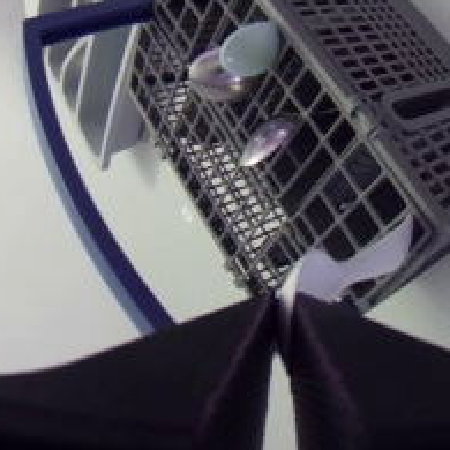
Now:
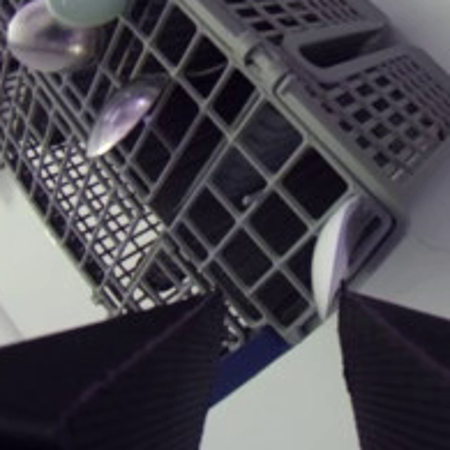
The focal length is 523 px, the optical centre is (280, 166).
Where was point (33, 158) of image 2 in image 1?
[190, 153]
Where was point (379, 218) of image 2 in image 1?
[424, 230]
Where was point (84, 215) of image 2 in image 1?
[227, 202]
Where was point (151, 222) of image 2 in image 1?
[277, 213]
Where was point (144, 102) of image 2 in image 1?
[283, 132]
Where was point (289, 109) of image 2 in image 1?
[376, 150]
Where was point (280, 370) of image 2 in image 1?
hidden
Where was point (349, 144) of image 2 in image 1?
[413, 177]
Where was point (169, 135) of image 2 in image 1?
[297, 155]
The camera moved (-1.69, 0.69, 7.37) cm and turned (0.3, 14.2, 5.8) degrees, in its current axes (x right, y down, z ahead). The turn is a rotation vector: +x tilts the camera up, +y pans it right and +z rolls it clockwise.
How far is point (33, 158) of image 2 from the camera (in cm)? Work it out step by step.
Same point in image 1: (190, 153)
Lens distortion: too large to triangulate
Depth by eye: about 22.2 cm
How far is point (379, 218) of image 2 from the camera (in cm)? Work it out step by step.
Same point in image 1: (424, 230)
Lens distortion: too large to triangulate
Depth by eye: about 13.2 cm
